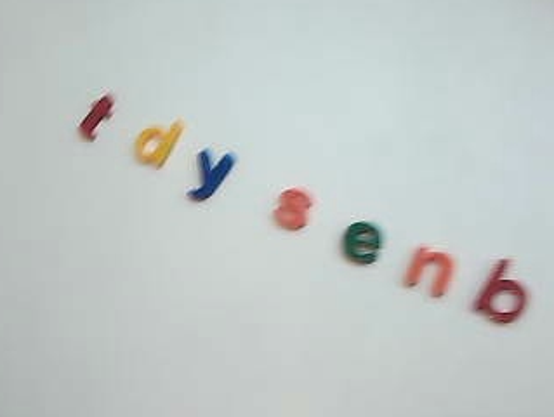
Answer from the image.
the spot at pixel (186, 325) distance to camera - 447 millimeters
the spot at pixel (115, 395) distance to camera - 437 millimeters
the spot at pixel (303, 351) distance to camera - 433 millimeters
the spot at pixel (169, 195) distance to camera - 480 millimeters
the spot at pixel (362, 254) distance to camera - 447 millimeters
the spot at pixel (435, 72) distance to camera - 487 millimeters
